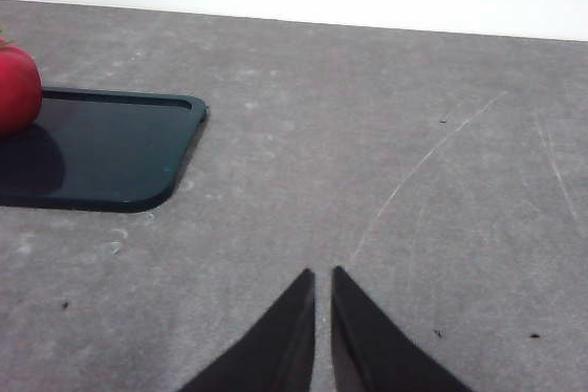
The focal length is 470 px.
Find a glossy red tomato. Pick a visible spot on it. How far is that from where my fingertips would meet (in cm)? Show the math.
Where the fingertips would meet: at (324, 284), depth ≈ 12.3 cm
Glossy red tomato: at (8, 77), depth ≈ 34.0 cm
Ahead = object depth - fingertip depth = 34.0 - 12.3 = 21.7 cm
Right of the fingertips ≈ -22.4 cm
Down from the fingertips ≈ -9.7 cm
Straight-line distance = sqrt(ahead^2 + right^2 + down^2) = sqrt(21.7^2 + (-22.4)^2 + (-9.7)^2) = 32.7 cm
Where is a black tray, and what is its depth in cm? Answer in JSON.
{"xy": [99, 150], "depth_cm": 36.3}
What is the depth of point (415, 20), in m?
0.690
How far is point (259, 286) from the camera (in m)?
0.269
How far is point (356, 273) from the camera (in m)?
0.284
